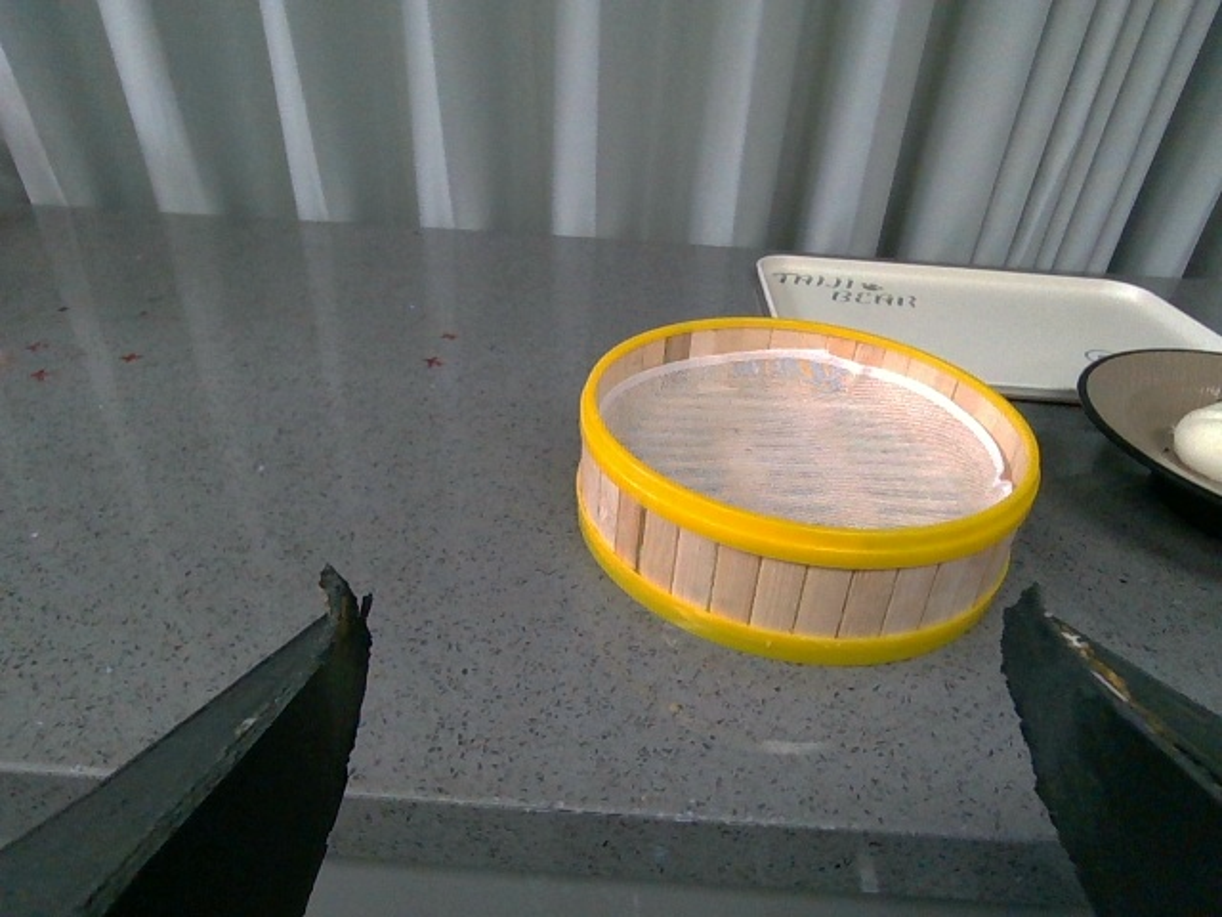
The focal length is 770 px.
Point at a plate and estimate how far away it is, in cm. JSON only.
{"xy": [1138, 392], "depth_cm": 47.1}
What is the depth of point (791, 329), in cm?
46.4
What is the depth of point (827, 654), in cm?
31.0
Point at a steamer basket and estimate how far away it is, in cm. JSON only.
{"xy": [753, 581], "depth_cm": 30.1}
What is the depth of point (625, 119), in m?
0.768
